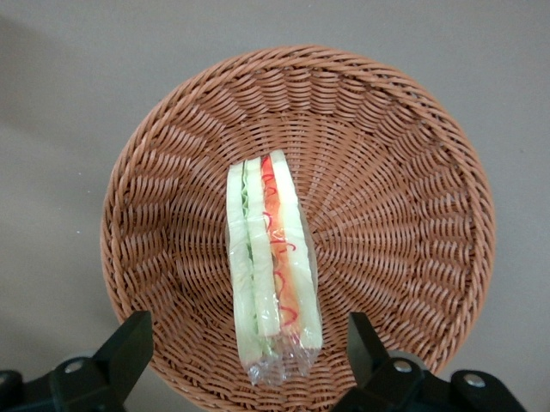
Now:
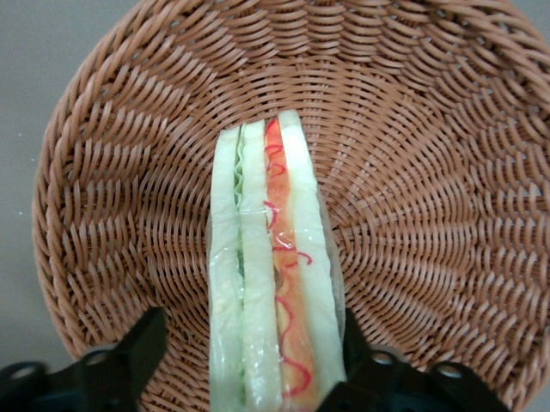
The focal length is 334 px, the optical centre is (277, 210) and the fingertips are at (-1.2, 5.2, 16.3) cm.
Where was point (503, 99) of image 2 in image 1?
[420, 138]
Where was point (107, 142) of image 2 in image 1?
[151, 176]
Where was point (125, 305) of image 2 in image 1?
[162, 296]
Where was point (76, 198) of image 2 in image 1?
[129, 217]
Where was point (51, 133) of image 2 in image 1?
[116, 172]
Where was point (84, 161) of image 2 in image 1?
[136, 191]
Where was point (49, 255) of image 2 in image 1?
[111, 257]
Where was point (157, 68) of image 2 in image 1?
[186, 125]
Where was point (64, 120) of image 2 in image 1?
[125, 163]
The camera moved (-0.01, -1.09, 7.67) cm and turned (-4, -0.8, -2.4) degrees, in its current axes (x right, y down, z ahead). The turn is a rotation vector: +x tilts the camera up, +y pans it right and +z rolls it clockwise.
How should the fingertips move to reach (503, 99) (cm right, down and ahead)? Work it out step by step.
Match in image 1: (420, 138)
Lens distortion: small
Without the rotation = (420, 138) rotated by (4, 0.8, 2.4) degrees = (432, 119)
Disparity in x = 432 − 503 = -71 px
Pixels from centre = 432 − 277 = 155 px
Depth = (focal length × move right − pixels from centre × move ahead) / disparity = (334 × (-0.01) − 155 × 7.67) / (-71) = (-3.34 − 1188.85) / (-71) = -1192.19 / (-71) = 16.8 cm
Right of the camera = (x − centre x) × depth / focal length = (503 − 277) × 16.8 / 334 = 11.4 cm
Down from the camera = (y − centre y) × depth / focal length = (99 − 210) × 16.8 / 334 = -5.6 cm
Offset = (right, down, depth) − fingertips = (11.4, -5.6, 16.8) − (-1.2, 5.2, 16.3) = (12.6, -10.8, 0.5) cm
Between the fingers? no
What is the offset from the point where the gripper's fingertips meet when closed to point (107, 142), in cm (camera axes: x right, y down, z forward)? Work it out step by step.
Match in image 1: (151, 176)
Lens distortion: small
Without the rotation = (151, 176) rotated by (4, 0.8, 2.4) degrees = (157, 147)
Disparity in x = 157 − 107 = 50 px
Pixels from centre = 157 − 277 = -120 px
Depth = (focal length × move right − pixels from centre × move ahead) / disparity = (334 × (-0.01) − (-120) × 7.67) / 50 = (-3.34 − (-920.4)) / 50 = 917.06 / 50 = 18.3 cm
Right of the camera = (x − centre x) × depth / focal length = (107 − 277) × 18.3 / 334 = -9.3 cm
Down from the camera = (y − centre y) × depth / focal length = (142 − 210) × 18.3 / 334 = -3.7 cm
Offset = (right, down, depth) − fingertips = (-9.3, -3.7, 18.3) − (-1.2, 5.2, 16.3) = (-8.1, -8.9, 2.0) cm
Between the fingers? no
